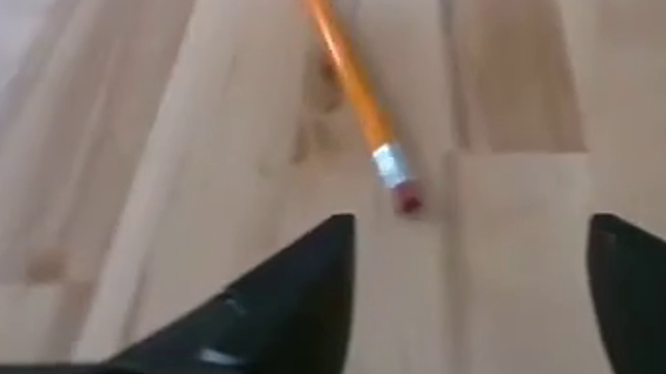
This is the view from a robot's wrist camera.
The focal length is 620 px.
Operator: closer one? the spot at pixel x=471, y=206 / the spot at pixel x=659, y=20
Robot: The spot at pixel x=471, y=206.
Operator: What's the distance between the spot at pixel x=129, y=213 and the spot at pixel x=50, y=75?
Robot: 70 mm.
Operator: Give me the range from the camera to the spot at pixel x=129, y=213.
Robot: 187 mm.
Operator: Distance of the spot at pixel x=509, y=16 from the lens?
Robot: 216 mm.
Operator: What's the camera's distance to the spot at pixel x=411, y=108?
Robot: 197 mm.
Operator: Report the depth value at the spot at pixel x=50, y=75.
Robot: 224 mm.
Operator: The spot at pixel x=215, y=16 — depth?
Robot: 233 mm.
